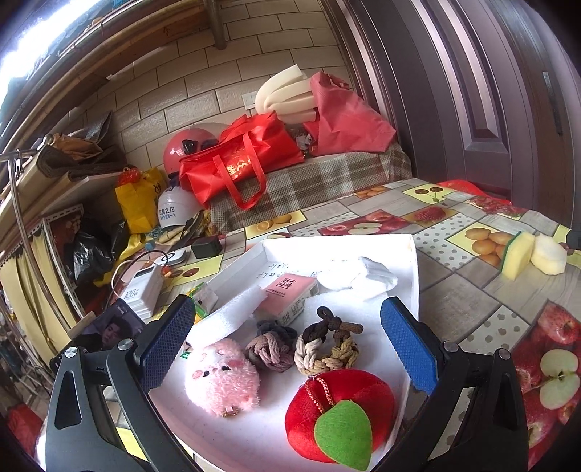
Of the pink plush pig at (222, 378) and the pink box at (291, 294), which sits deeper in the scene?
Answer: pink box
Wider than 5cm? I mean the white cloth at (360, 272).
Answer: nope
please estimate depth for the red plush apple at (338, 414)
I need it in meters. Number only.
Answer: 0.085
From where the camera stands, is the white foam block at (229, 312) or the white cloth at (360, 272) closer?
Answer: white foam block
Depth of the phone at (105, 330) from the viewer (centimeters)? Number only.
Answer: 19.8
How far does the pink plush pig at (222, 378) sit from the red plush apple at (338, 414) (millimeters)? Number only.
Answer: 92
